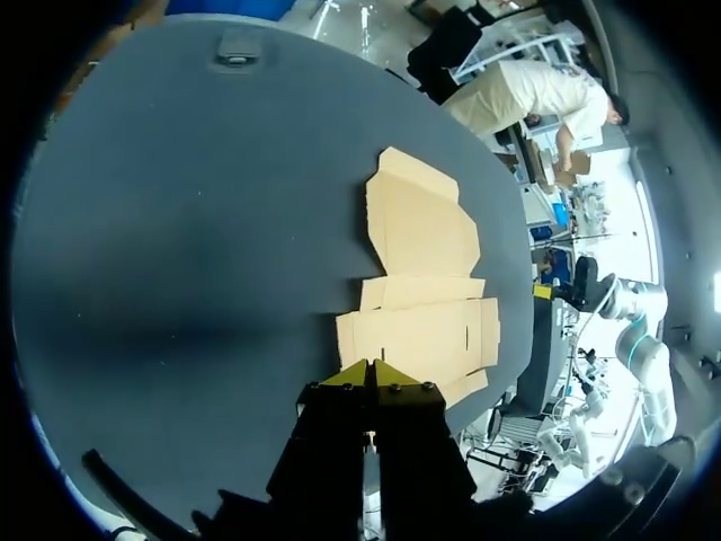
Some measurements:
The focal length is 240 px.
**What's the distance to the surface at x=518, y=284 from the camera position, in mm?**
Close to 583 mm.

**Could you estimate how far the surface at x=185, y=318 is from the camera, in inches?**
6 in, roughly.

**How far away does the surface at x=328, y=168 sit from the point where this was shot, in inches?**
Close to 10 in.

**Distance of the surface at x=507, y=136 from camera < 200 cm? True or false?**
false

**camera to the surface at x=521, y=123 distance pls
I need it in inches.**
Approximately 43 in.

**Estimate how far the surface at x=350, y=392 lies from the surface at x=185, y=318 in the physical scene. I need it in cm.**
My estimate is 16 cm.

